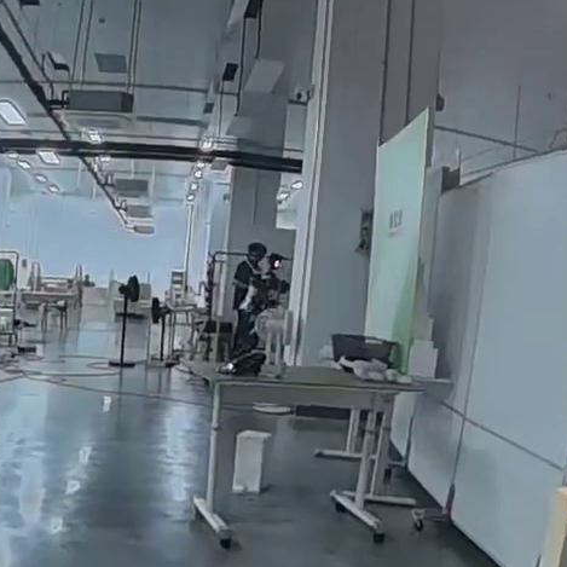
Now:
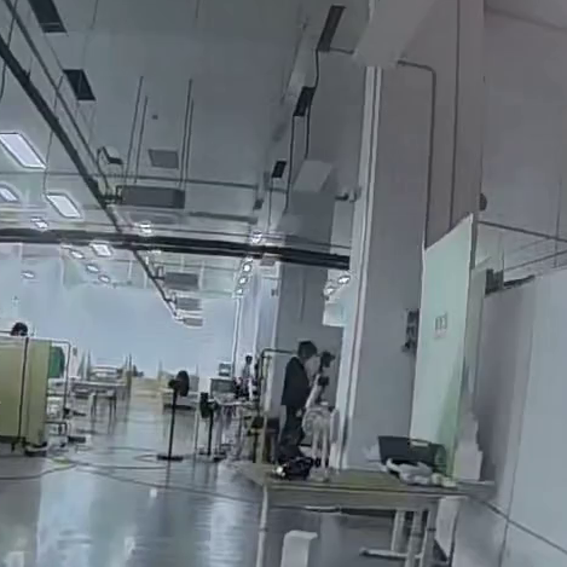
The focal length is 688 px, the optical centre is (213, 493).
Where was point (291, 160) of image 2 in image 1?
[243, 62]
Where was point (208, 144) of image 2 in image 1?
[157, 47]
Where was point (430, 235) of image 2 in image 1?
[385, 132]
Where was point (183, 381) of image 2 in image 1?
[134, 288]
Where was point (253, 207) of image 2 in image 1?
[203, 111]
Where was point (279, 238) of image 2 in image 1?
[231, 142]
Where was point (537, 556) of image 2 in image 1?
[494, 454]
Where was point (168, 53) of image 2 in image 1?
out of view
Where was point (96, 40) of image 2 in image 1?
out of view
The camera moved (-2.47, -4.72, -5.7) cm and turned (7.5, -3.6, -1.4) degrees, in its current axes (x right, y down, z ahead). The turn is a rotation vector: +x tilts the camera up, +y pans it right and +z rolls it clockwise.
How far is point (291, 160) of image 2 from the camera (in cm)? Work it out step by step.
Same point in image 1: (243, 62)
Lens distortion: too large to triangulate
Depth ≈ 687.2 cm
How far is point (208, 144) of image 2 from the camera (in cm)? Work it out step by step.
Same point in image 1: (157, 47)
Lens distortion: too large to triangulate
Depth ≈ 725.3 cm
